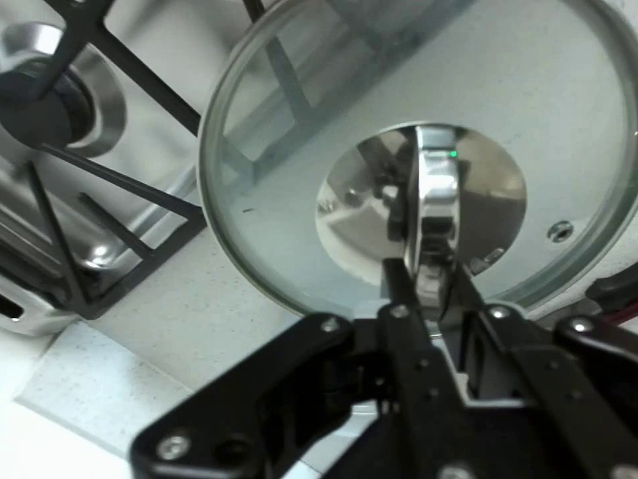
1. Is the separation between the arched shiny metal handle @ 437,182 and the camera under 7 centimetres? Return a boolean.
false
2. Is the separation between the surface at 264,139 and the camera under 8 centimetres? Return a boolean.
false
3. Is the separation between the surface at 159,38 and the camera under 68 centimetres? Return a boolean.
true
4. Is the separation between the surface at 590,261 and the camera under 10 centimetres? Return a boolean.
false
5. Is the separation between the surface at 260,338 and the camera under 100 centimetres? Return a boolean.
true
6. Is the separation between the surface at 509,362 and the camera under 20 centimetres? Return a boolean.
true
